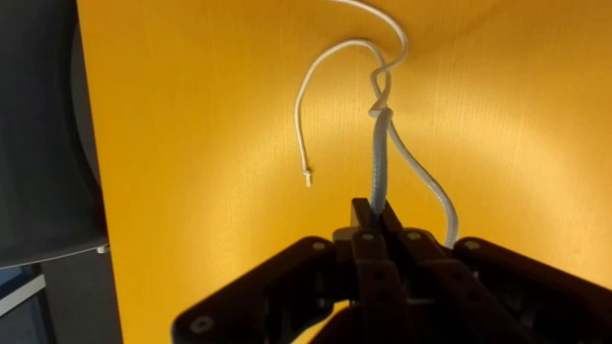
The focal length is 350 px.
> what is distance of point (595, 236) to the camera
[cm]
~46 cm.
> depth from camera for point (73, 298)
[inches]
~97 in.
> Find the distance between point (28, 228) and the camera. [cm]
~64 cm.
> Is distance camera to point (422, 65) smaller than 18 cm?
No.
